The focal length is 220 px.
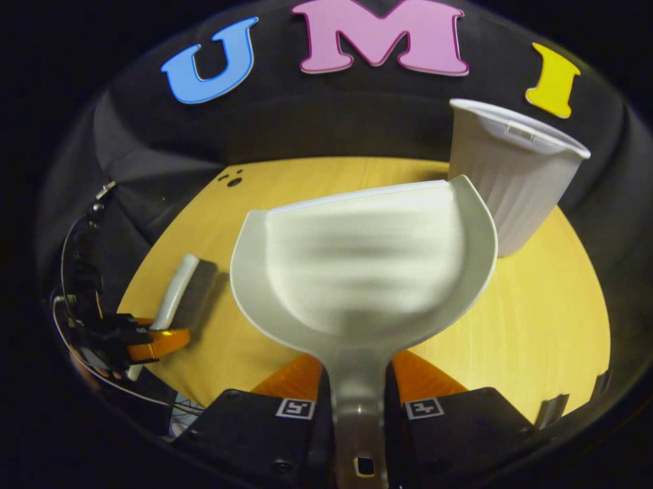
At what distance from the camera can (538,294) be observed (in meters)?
0.23

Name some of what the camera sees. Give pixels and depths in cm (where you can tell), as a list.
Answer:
- white ribbed garbage bin (510, 183)
- dustpan (364, 265): 17.2 cm

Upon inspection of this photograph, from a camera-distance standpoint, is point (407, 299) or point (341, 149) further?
point (341, 149)

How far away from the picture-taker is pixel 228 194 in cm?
59.0

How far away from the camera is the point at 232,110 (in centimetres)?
43.8

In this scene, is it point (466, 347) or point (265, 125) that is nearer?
point (466, 347)

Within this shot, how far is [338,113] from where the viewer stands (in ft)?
1.43

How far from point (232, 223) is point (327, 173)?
28.3cm

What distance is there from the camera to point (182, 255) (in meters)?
0.46

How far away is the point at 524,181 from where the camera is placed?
0.518ft

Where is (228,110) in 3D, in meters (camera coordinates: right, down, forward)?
(-0.282, -0.405, 0.436)

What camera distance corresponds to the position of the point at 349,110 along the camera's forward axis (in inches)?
16.52

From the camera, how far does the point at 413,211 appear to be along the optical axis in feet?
0.56

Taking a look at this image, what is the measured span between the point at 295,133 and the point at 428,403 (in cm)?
63.1

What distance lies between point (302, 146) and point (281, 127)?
0.09 m

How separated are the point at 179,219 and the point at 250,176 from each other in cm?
27.4

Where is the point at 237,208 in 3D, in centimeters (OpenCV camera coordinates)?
(-23.6, -10.5, 53.1)
